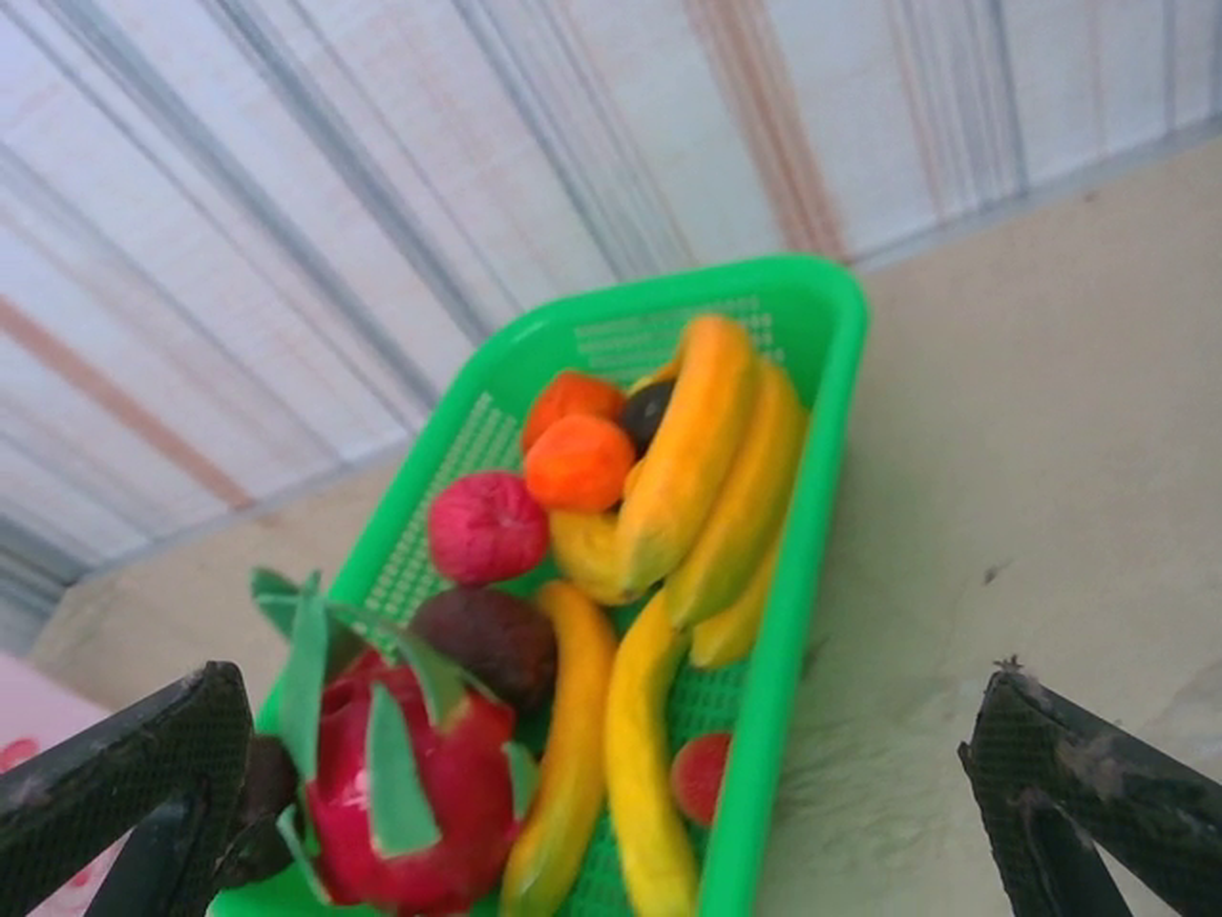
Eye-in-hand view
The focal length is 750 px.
### How wide does the red fruit at pixel (485,524) measure?
[1] 40 millimetres
[2] 64 millimetres
2

### How far is the green basket from where the picture was taken?
[1] 399 millimetres
[2] 262 millimetres
[3] 172 millimetres
[4] 607 millimetres
1

### i need the depth for the red fruit at pixel (485,524)
[1] 766 millimetres
[2] 1443 millimetres
[3] 406 millimetres
[4] 216 millimetres
3

### Calculate the distance from the green basket at pixel (799,304) to the red fruit at pixel (485,524).
[1] 204 millimetres
[2] 385 millimetres
1

